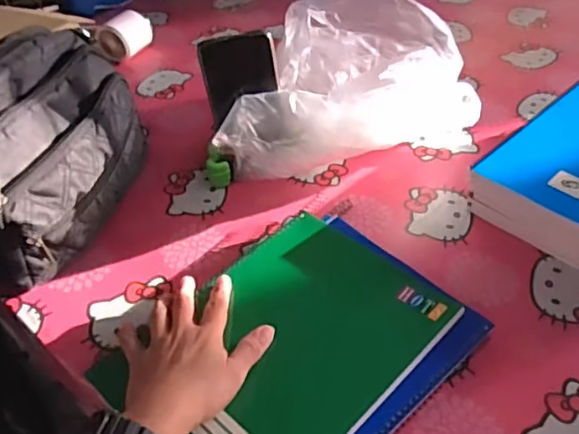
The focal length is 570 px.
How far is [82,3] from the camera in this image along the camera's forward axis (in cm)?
111.4

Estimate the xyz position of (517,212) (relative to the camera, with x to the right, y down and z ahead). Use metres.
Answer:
(0.229, -0.004, 0.550)

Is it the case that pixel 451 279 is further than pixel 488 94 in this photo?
No

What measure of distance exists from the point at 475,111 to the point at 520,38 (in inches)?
12.12

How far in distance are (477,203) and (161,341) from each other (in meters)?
0.34

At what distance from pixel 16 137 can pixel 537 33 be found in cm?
75.5

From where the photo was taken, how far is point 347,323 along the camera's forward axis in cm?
50.0

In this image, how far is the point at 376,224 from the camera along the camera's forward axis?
1.961 ft

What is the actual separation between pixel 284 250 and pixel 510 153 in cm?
24.7

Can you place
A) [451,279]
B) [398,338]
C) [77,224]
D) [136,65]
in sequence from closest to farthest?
1. [398,338]
2. [451,279]
3. [77,224]
4. [136,65]

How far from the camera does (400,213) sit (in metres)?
0.61

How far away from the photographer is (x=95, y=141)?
60.9 centimetres

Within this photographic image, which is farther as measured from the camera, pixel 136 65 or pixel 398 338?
pixel 136 65

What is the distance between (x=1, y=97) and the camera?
22.39 inches

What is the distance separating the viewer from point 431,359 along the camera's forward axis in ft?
1.49

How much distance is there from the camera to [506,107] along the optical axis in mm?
729

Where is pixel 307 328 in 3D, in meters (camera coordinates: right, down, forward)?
(0.017, 0.098, 0.503)

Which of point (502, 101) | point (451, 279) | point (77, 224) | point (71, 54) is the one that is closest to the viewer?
point (451, 279)

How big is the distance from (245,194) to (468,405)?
341mm

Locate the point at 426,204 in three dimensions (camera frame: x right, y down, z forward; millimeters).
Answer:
(151, -14, 611)

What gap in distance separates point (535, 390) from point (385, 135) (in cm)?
30.0

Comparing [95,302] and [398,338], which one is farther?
[95,302]

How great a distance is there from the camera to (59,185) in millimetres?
566
